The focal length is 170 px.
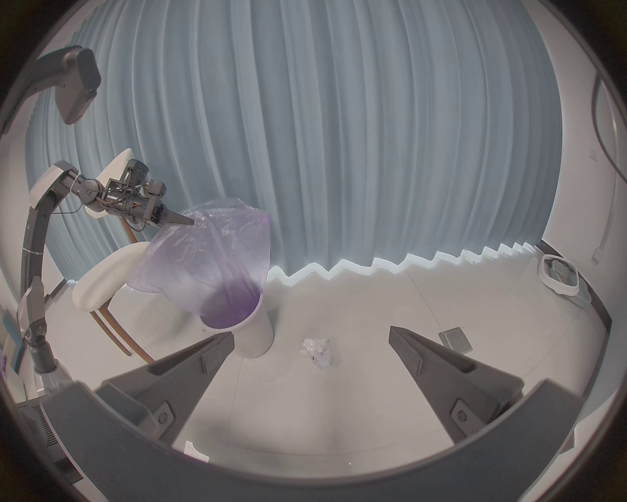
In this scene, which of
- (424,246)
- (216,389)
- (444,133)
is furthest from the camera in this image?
(424,246)

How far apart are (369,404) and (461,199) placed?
3.280ft

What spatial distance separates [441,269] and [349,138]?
0.87 metres

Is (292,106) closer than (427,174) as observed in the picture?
Yes

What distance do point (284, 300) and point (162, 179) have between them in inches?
33.55

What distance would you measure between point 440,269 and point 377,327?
22.79 inches

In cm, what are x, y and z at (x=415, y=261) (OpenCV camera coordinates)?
(62.8, 5.5, 95.7)

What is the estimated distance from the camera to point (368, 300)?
2.480 feet

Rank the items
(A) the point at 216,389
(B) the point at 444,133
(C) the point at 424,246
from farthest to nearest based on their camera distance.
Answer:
(C) the point at 424,246, (B) the point at 444,133, (A) the point at 216,389

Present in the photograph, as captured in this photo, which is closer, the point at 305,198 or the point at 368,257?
the point at 305,198

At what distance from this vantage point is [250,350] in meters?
0.52

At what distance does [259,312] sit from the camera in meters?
0.49

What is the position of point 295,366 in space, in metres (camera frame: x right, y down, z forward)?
(-0.064, 0.400, 0.529)

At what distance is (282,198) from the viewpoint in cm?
70.5

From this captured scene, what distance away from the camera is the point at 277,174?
63.9cm

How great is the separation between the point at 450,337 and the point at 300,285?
738 mm

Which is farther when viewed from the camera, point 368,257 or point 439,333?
point 368,257

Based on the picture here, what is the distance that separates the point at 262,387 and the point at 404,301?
27.02 inches

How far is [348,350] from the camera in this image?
1.849 feet

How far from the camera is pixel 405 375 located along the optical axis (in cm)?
45.1

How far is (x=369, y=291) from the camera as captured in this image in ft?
2.64

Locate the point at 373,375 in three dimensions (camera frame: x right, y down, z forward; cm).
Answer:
(20.1, 40.8, 47.4)

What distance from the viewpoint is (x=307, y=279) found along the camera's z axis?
0.92 m
